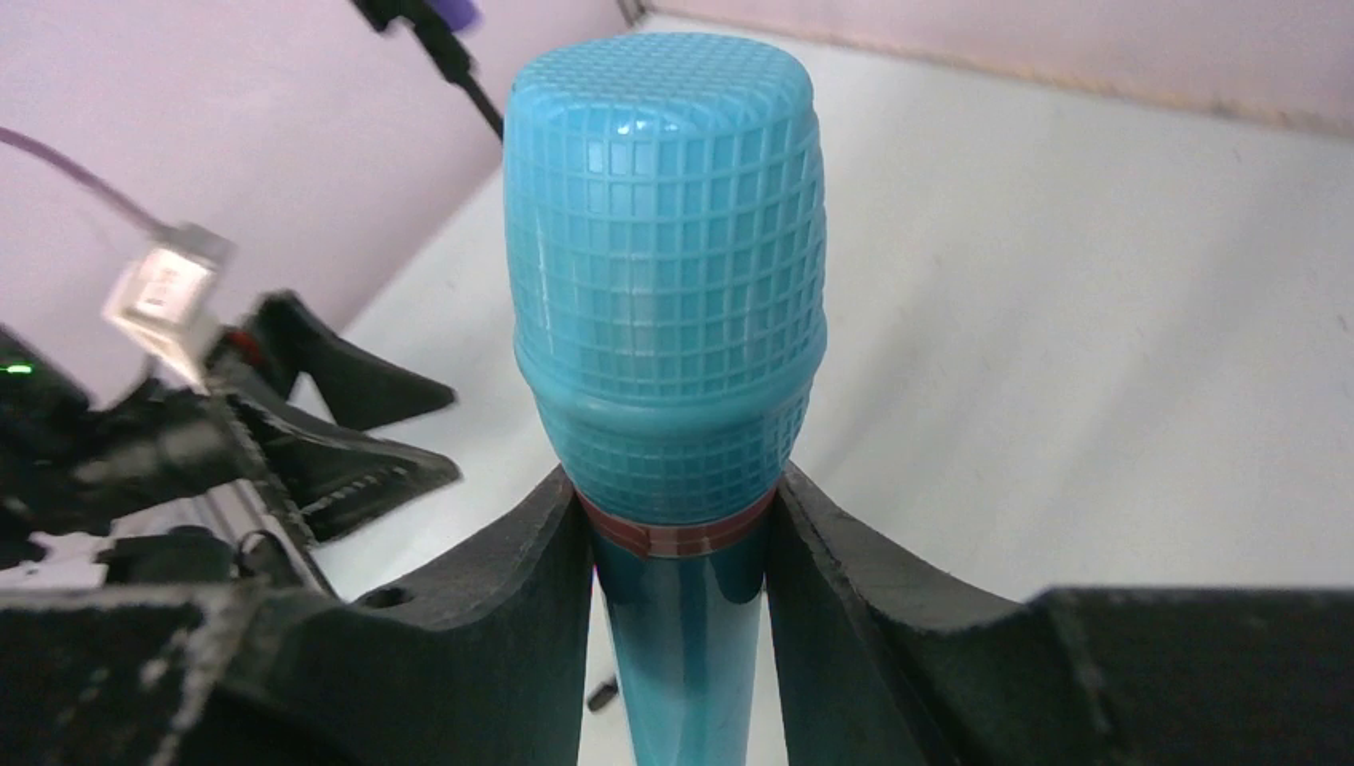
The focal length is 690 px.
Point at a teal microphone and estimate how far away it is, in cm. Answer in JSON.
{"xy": [660, 139], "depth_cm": 7.0}
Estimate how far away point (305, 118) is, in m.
0.701
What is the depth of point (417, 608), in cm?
6.7
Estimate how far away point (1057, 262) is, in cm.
49.2
